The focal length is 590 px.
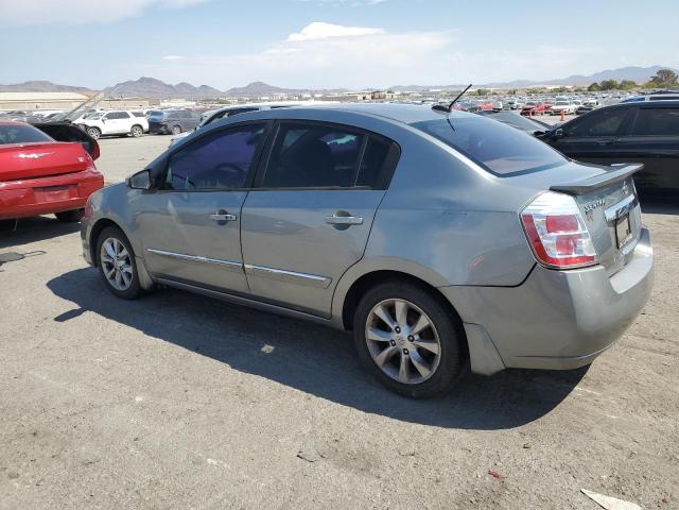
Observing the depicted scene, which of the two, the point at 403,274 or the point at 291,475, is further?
the point at 403,274

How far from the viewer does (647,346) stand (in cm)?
402

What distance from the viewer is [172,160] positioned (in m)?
4.70

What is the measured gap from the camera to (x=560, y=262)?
2.86 metres

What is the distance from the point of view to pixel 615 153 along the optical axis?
893 cm

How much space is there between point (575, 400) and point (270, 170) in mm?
2394

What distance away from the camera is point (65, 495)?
2691mm

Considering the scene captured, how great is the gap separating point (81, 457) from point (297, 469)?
112 cm

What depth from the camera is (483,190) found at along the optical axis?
3.09 m

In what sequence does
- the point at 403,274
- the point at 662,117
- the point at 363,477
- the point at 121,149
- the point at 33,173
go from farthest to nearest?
the point at 121,149, the point at 662,117, the point at 33,173, the point at 403,274, the point at 363,477

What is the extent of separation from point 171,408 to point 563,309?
2.24 metres

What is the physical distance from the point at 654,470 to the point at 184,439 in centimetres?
231

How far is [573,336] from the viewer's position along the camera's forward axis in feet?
9.53

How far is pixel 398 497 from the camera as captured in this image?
8.56ft

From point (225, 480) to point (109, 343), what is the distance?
2.05m

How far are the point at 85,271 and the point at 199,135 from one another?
2.71 meters

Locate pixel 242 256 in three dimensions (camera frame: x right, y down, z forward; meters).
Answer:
(-0.68, 0.01, 4.11)

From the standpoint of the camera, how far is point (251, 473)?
282 cm

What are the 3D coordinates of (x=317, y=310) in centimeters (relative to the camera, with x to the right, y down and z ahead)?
(-14, 36, 381)

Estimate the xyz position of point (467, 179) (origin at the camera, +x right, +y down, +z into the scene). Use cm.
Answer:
(69, -41, 317)

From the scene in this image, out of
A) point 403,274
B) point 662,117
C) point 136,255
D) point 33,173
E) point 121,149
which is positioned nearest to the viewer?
point 403,274

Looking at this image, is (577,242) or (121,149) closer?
(577,242)
